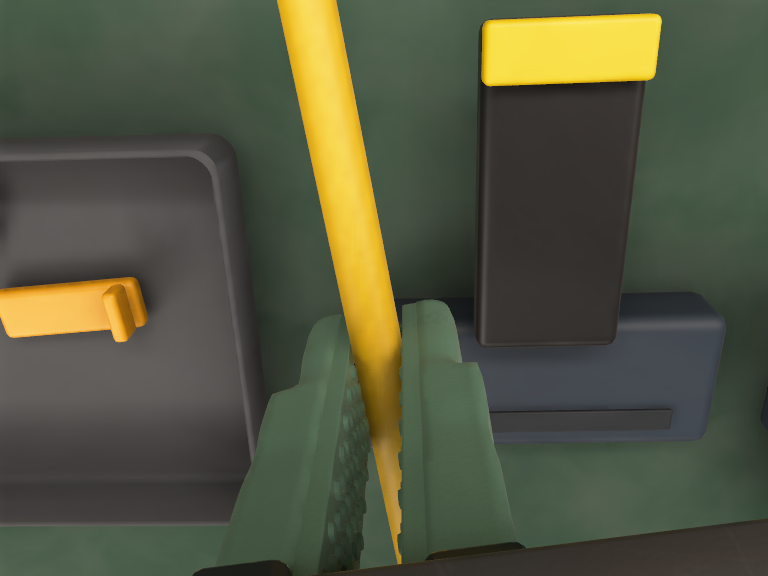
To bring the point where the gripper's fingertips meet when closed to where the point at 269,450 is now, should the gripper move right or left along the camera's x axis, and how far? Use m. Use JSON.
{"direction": "left", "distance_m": 0.019}

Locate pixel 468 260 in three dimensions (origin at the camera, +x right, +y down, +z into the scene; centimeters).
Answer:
(3.5, -1.2, 27.9)

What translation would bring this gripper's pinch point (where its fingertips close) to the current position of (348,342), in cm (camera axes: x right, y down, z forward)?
(-0.8, -0.2, -1.7)

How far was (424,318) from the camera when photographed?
0.137m

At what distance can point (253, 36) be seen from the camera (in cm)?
24.5

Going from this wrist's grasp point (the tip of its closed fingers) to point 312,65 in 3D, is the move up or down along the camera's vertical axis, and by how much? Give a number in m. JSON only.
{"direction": "up", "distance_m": 0.052}

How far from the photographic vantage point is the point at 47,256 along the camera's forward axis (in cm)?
28.0

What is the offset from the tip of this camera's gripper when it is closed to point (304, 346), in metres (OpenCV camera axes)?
(-0.036, 0.013, 0.146)

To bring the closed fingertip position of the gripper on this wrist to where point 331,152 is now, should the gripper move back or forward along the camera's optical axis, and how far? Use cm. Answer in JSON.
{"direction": "back", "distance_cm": 3.4}

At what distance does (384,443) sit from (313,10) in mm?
82

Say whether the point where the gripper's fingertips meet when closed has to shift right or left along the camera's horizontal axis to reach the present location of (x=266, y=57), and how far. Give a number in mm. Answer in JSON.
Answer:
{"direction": "left", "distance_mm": 44}

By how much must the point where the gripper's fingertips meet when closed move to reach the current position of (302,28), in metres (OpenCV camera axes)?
(-0.015, -0.057, -0.039)

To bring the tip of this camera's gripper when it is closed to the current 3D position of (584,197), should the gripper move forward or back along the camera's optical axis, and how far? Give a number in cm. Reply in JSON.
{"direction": "forward", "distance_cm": 6.1}

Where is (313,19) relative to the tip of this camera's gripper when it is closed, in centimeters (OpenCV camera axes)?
(-1.3, -5.9, -3.9)

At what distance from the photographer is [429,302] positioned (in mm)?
144

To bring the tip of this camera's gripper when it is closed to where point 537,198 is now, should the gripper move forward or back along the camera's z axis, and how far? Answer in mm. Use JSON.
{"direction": "forward", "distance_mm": 62}

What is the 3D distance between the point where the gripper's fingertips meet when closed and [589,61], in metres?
0.105

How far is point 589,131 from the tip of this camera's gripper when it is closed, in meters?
0.102
